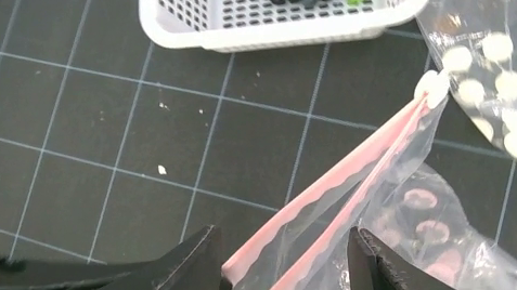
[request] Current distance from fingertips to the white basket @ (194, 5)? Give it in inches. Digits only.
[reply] 15.4
